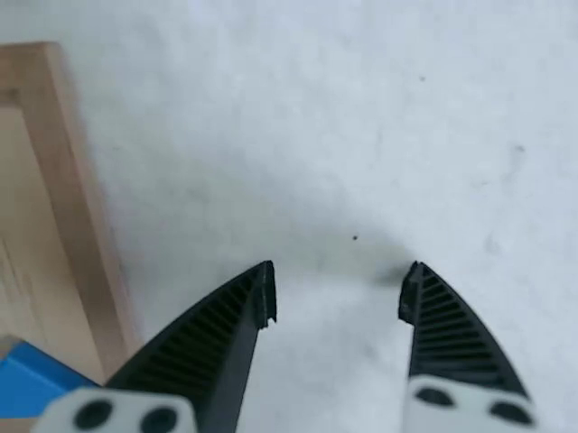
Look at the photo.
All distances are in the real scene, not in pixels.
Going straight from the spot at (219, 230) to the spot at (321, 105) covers 5 cm.
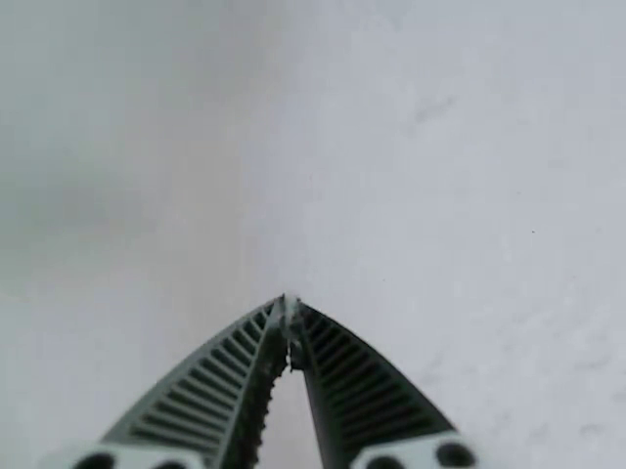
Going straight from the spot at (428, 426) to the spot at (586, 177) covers 17 cm.
